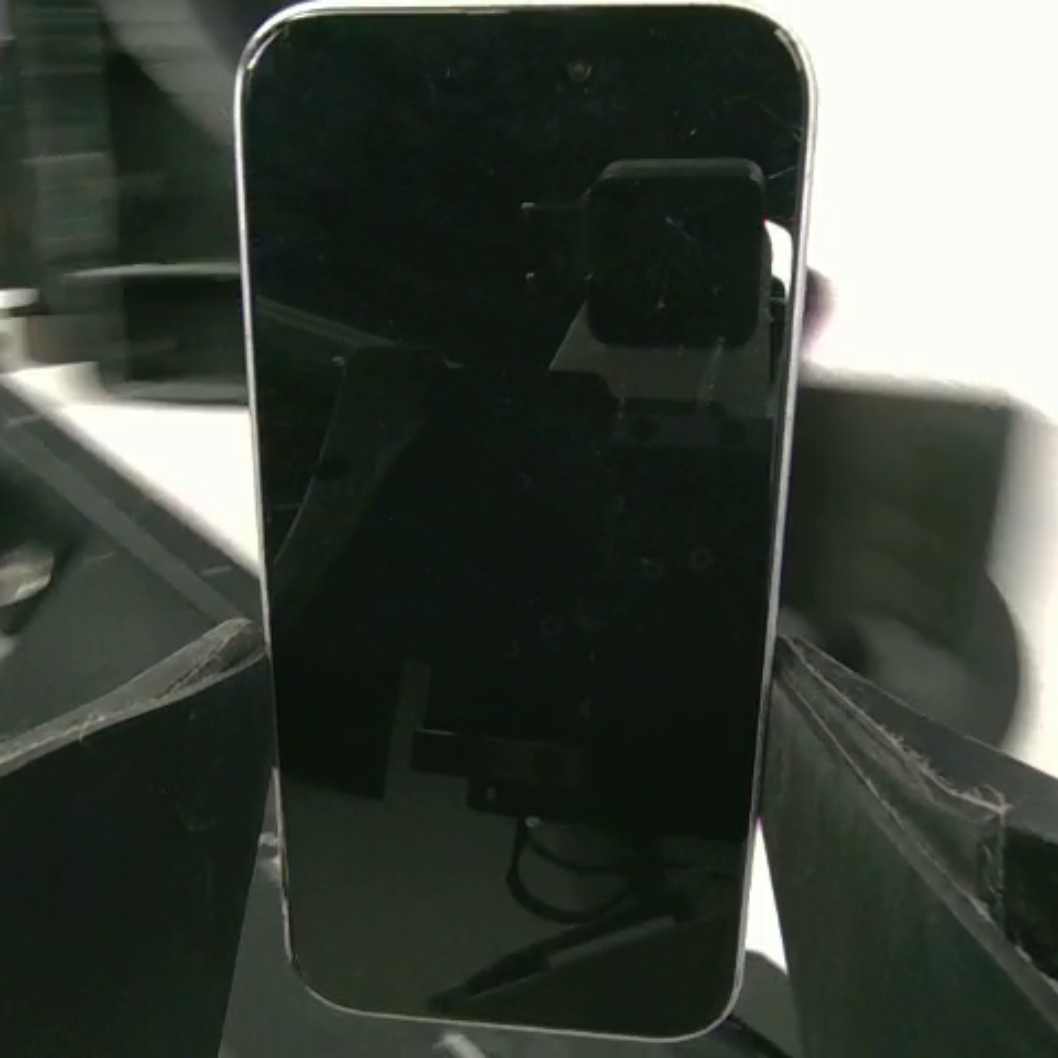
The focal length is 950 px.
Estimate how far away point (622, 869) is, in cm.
13.6
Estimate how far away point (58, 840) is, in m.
0.074
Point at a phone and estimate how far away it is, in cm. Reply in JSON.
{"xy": [527, 166], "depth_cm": 11.4}
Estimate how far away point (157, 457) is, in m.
0.489
